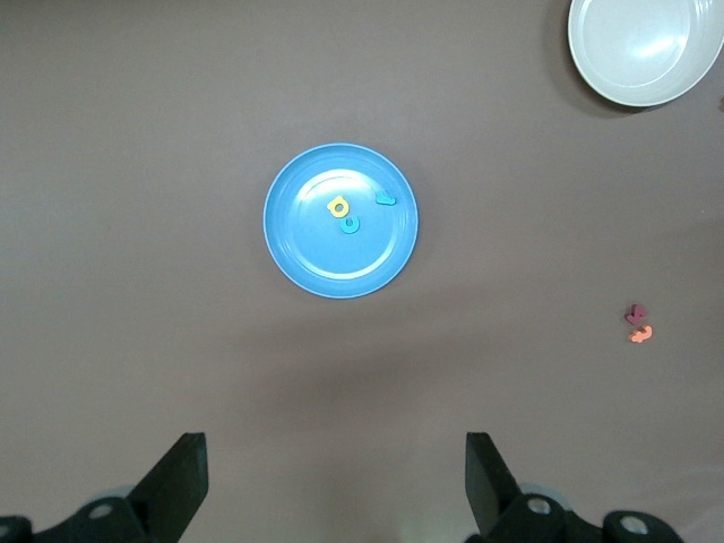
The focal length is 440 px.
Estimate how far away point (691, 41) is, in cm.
55.2
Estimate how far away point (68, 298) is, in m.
0.589
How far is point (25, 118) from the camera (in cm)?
55.2
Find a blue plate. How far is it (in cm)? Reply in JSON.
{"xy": [341, 208], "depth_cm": 57.1}
